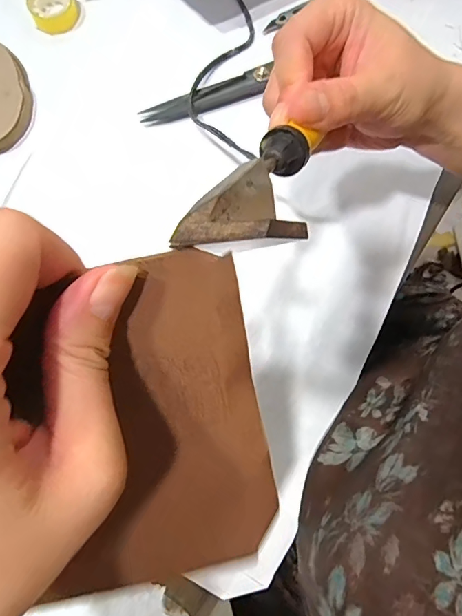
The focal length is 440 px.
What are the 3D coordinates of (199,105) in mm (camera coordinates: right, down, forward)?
(-29, -185, 397)

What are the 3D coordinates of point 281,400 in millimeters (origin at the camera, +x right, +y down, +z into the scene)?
(40, 74, 352)

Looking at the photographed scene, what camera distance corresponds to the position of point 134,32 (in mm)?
424

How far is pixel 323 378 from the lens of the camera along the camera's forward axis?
35.5 centimetres

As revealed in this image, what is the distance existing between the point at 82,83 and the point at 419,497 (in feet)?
1.420

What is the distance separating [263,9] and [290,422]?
0.398m

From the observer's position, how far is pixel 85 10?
1.412 ft

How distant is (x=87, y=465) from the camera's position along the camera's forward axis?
11.5 cm

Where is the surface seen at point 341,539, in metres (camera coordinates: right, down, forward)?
(0.055, 0.116, 0.221)

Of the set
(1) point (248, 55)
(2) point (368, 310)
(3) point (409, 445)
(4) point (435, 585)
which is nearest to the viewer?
(4) point (435, 585)

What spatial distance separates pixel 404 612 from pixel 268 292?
23.8 centimetres

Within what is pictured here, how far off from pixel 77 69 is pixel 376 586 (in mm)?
467

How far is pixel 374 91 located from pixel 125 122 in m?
0.266

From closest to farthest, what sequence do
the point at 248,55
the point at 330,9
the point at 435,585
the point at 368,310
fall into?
the point at 435,585 → the point at 330,9 → the point at 368,310 → the point at 248,55

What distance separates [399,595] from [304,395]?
175mm

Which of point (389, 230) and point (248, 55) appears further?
point (248, 55)

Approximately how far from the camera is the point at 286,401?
0.352m

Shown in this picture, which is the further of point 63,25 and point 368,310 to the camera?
point 63,25

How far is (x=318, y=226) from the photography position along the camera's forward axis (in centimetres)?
37.8

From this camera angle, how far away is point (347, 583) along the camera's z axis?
0.668 ft

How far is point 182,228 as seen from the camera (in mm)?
134

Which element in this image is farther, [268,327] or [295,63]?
[268,327]

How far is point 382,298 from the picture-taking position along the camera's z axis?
360 mm
